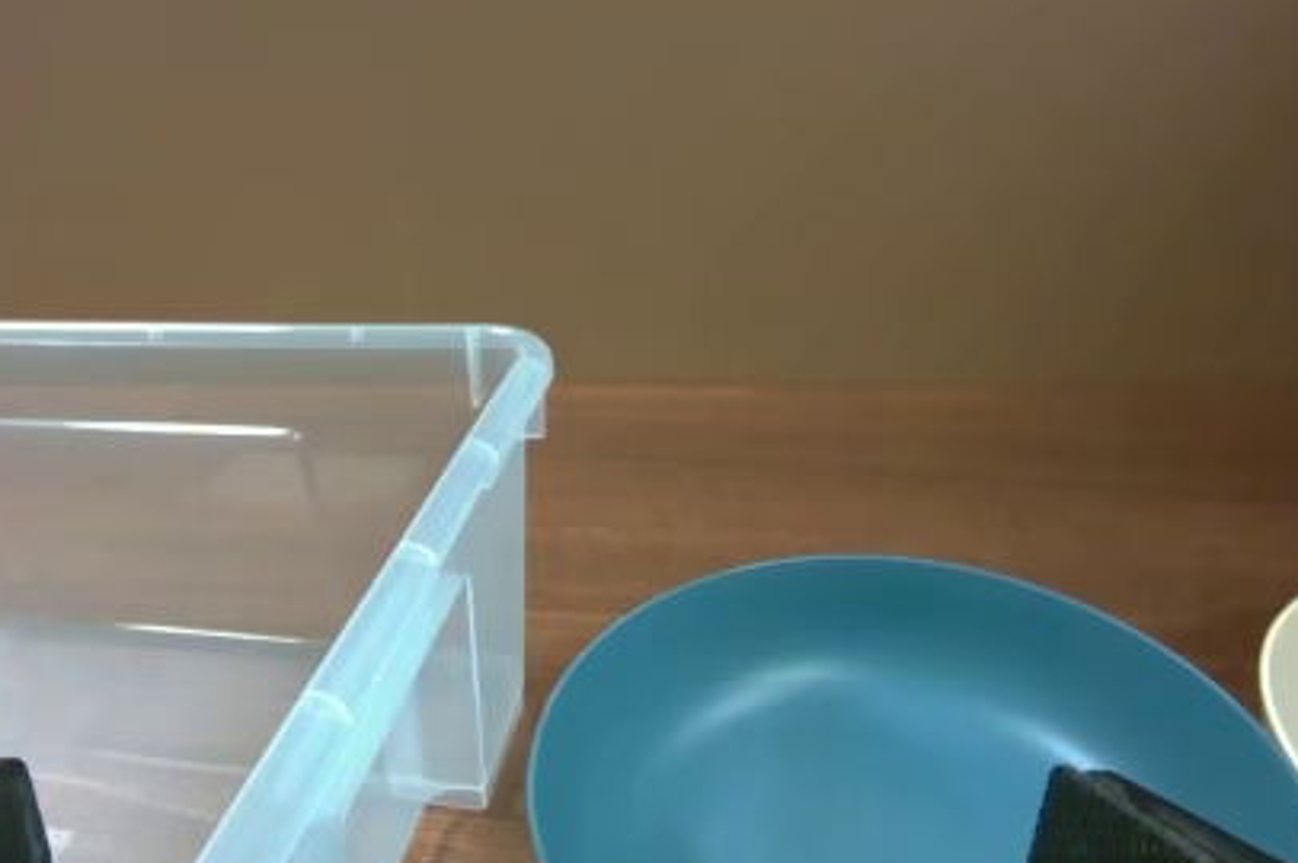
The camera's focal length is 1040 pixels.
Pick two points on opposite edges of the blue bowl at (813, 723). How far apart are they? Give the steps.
Actual size ≈ 20.0 cm
Opposite edges: (528, 787), (1292, 779)
Size in the image = √((1292 − 528)² + (787 − 779)²) = 764 px
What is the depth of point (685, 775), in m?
0.338
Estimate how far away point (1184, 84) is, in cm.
52.2
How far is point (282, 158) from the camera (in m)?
0.605
